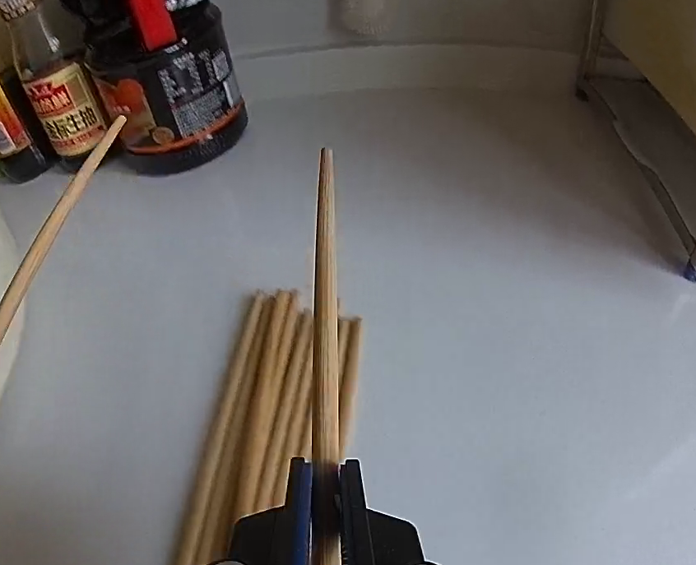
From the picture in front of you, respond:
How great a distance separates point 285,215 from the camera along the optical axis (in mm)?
313

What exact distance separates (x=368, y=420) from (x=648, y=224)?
0.748 ft

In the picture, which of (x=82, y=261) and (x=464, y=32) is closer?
(x=82, y=261)

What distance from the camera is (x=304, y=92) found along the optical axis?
0.412 m

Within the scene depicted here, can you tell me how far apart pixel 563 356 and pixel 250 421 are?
15.5 cm

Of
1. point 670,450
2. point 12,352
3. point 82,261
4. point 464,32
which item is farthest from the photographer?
point 464,32

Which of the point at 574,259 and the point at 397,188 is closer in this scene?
the point at 574,259

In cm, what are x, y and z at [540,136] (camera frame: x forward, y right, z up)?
(35.5, 14.5, 11.4)

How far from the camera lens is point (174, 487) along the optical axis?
0.674 feet

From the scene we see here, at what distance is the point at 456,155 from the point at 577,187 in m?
0.086

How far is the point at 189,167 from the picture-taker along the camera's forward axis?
353 mm

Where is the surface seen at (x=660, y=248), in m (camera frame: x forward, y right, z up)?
(0.278, 0.197, 0.028)

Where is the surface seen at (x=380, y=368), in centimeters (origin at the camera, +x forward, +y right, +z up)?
(23.8, 1.6, -4.1)

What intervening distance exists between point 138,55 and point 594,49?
34.7cm

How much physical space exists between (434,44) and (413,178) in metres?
0.141

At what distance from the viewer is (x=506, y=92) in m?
0.400

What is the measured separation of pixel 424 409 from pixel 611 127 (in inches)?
11.80

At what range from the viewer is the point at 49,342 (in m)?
0.266

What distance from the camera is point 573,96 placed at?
0.397 metres

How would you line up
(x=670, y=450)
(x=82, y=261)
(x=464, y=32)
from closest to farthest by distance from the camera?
1. (x=670, y=450)
2. (x=82, y=261)
3. (x=464, y=32)

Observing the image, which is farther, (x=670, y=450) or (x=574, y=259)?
(x=574, y=259)

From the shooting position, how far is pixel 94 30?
11.07 inches

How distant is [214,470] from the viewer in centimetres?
20.7
